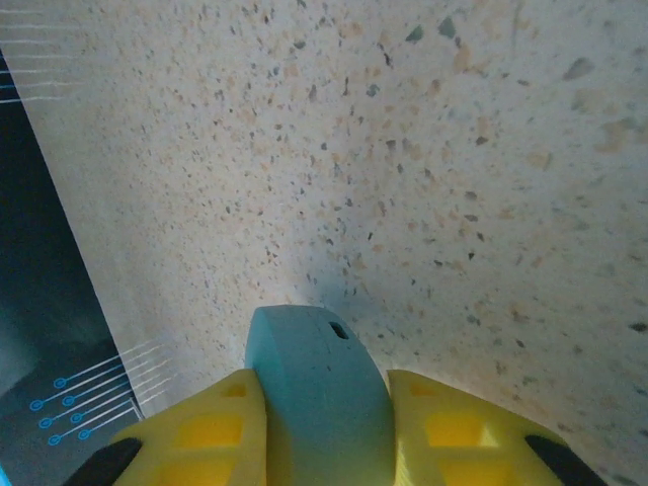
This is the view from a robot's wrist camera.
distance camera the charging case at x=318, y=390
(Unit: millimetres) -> 77 millimetres.
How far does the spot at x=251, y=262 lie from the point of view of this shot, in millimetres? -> 155 millimetres.
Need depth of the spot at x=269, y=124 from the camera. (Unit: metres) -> 0.116 metres.
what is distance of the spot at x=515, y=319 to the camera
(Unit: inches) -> 3.0 inches.
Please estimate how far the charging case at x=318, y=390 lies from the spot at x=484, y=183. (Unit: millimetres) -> 50 millimetres.
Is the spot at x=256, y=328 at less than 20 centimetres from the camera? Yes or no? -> Yes.
